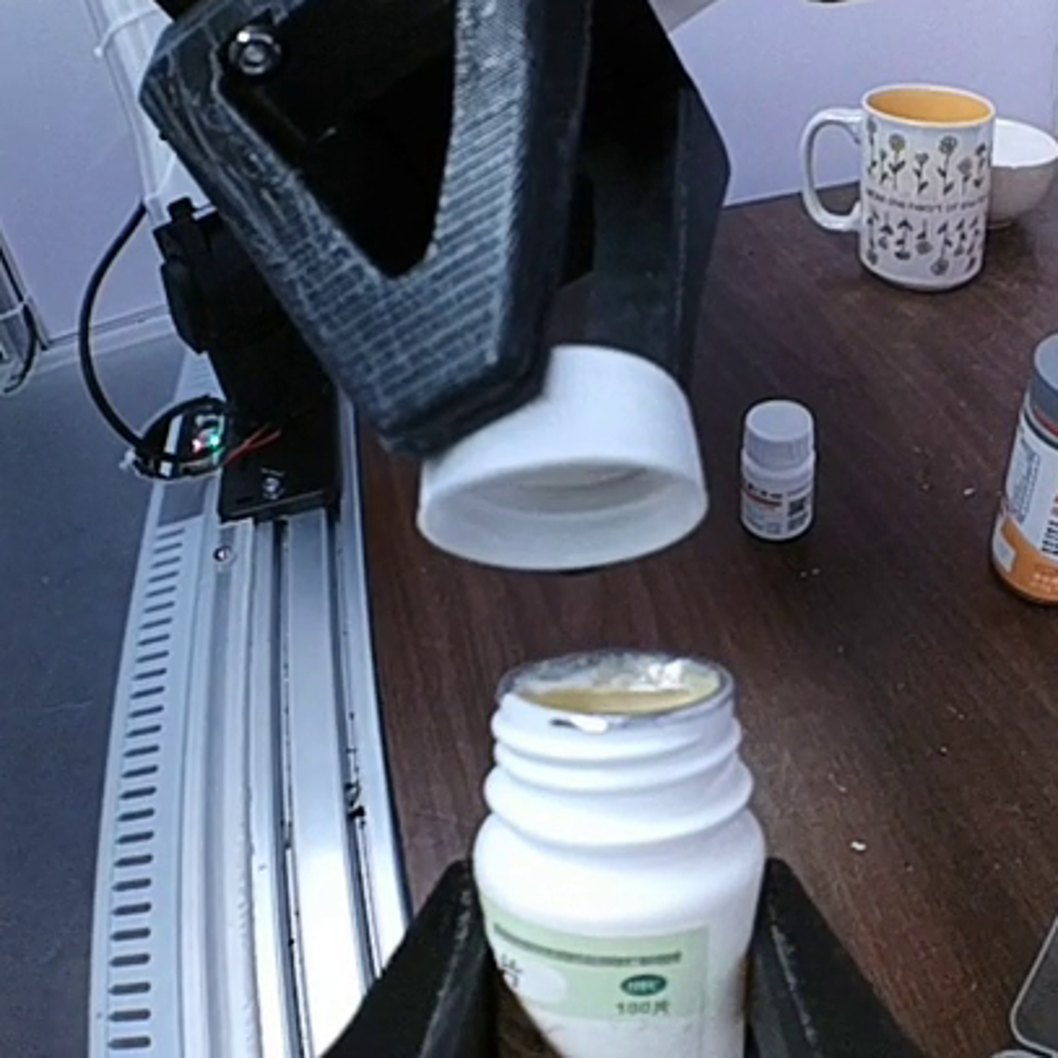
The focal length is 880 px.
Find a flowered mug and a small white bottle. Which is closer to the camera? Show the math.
Flowered mug: pixel (924, 136), depth ~ 48.8 cm
Small white bottle: pixel (781, 461), depth ~ 37.1 cm
Compare the depths: 37.1 < 48.8
Answer: small white bottle
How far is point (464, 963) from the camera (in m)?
0.072
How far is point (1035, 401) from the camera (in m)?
0.306
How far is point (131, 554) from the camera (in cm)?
43.2
